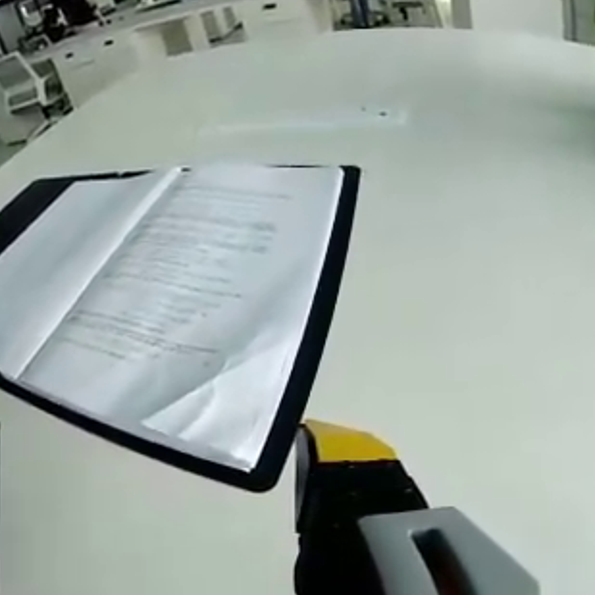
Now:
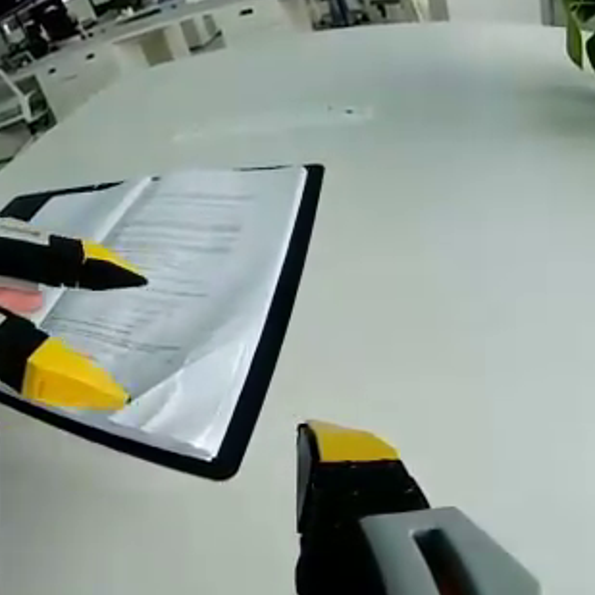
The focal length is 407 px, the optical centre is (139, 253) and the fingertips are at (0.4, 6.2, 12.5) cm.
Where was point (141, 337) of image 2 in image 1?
[175, 337]
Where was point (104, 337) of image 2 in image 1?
[136, 335]
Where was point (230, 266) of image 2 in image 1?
[266, 267]
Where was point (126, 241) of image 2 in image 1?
[155, 233]
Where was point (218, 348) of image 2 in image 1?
[258, 354]
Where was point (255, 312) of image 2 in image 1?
[294, 318]
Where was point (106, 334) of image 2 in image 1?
[137, 331]
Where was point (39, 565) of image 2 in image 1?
[43, 562]
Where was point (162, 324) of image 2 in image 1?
[197, 324]
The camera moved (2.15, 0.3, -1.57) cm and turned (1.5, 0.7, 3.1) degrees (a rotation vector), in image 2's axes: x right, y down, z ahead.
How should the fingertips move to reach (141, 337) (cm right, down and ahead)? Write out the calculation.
Match in image 1: (175, 337)
Lens distortion: small
Without the rotation = (175, 337) rotated by (-1.5, -0.7, -3.1) degrees = (175, 346)
Disparity in x = 175 - 141 = 34 px
Pixels from centre = 175 - 139 = 36 px
Depth = (focal length * move right - pixels from centre * move ahead) / disparity = (407 * 2.15 - 36 * (-1.57)) / 34 = (875.05 - (-56.52)) / 34 = 931.57 / 34 = 27.4 cm
Right of the camera ≈ 0.2 cm
Down from the camera ≈ 5.8 cm
From the fingertips = (right, down, depth) - fingertips = (0.2, 5.8, 27.4) - (0.4, 6.2, 12.5) = (-0.2, -0.4, 14.9) cm
Between the fingers? no
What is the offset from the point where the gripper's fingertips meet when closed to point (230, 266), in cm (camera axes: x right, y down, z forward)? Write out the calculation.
Match in image 1: (266, 267)
Lens distortion: too large to triangulate
Depth by eye ≈ 30.8 cm
Right of the camera = (x - centre x) * depth / focal length = (230 - 139) * 30.8 / 407 = 6.9 cm
Down from the camera = (y - centre y) * depth / focal length = (266 - 253) * 30.8 / 407 = 1.0 cm
From the fingertips = (right, down, depth) - fingertips = (6.9, 1.0, 30.8) - (0.4, 6.2, 12.5) = (6.5, -5.2, 18.3) cm
Between the fingers? no
